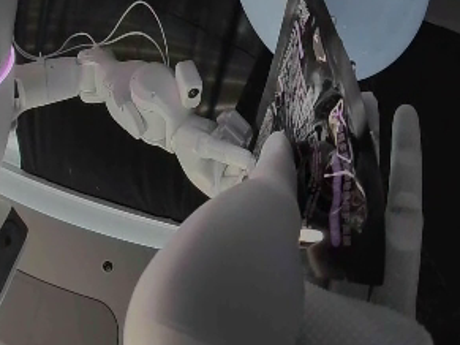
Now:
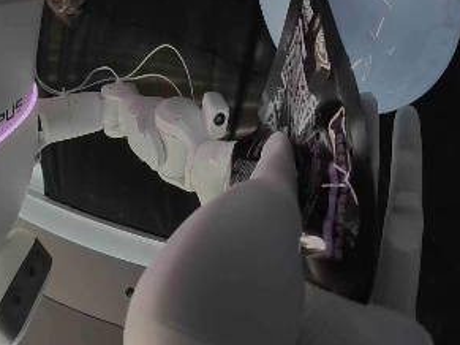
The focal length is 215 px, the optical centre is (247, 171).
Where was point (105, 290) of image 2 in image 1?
[80, 263]
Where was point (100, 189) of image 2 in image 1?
[76, 160]
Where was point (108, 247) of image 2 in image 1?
[83, 220]
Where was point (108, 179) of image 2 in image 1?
[84, 150]
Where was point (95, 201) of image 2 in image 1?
[71, 173]
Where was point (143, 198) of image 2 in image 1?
[119, 170]
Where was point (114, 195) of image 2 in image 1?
[90, 166]
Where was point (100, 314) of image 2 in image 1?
[75, 287]
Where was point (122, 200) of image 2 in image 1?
[98, 171]
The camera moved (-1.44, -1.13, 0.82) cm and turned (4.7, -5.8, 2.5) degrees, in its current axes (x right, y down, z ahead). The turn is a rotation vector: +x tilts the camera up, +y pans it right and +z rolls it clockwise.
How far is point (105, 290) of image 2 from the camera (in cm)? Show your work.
In image 1: (80, 263)
Lens distortion: too large to triangulate
Estimated depth ≈ 122.8 cm
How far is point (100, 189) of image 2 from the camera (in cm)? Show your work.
In image 1: (76, 160)
Lens distortion: too large to triangulate
Estimated depth ≈ 136.8 cm
